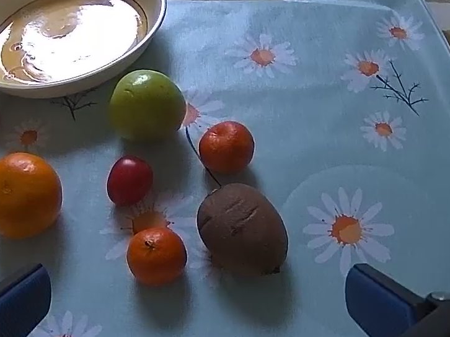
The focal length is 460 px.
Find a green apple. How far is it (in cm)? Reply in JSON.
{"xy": [145, 103], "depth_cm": 32.3}
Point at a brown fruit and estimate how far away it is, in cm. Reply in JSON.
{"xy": [242, 228], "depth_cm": 27.0}
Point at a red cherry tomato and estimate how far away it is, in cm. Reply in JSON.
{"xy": [128, 181], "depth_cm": 31.0}
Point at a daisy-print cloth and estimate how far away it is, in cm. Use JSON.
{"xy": [380, 170], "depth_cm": 33.3}
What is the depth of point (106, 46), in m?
0.414
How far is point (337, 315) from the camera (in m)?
0.269
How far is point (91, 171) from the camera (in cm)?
34.0
